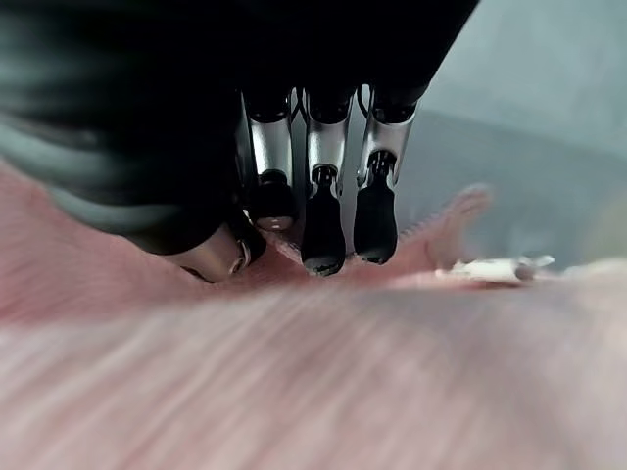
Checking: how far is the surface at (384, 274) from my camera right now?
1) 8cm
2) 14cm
2) 14cm
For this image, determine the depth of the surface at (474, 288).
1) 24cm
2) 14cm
2) 14cm
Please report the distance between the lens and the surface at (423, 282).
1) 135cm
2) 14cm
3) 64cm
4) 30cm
2) 14cm
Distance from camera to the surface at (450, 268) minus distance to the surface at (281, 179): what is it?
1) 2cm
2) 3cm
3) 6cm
2) 3cm
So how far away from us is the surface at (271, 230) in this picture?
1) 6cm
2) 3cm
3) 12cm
3) 12cm
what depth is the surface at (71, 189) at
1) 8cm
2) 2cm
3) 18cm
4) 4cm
1) 8cm
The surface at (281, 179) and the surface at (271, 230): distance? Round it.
2cm
